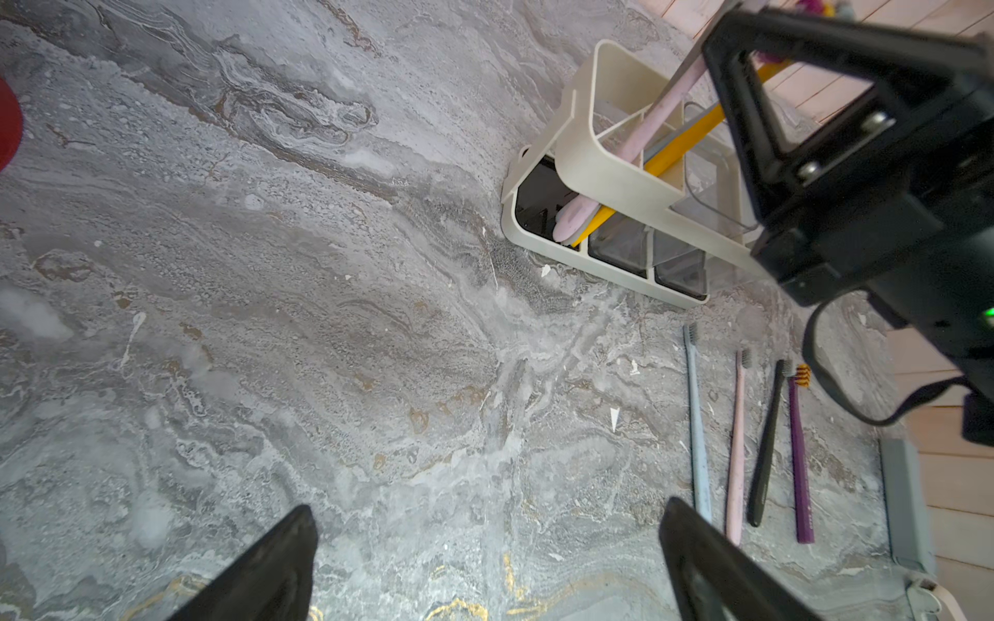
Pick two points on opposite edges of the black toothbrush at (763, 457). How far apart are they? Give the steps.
True size ≈ 17.8 cm
Edge pixels: (752, 525), (781, 359)
Size in the image = sqrt((781 - 752)^2 + (525 - 359)^2) = 169 px
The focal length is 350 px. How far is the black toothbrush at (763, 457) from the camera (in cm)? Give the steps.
Distance = focal length * true size / size in the image = 350 * 17.8 / 169 = 36.9 cm
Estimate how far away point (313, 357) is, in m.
0.216
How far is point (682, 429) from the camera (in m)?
0.325
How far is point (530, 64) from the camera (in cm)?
34.1
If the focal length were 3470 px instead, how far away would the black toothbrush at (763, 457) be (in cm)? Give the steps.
Distance = focal length * true size / size in the image = 3470 * 17.8 / 169 = 365.5 cm
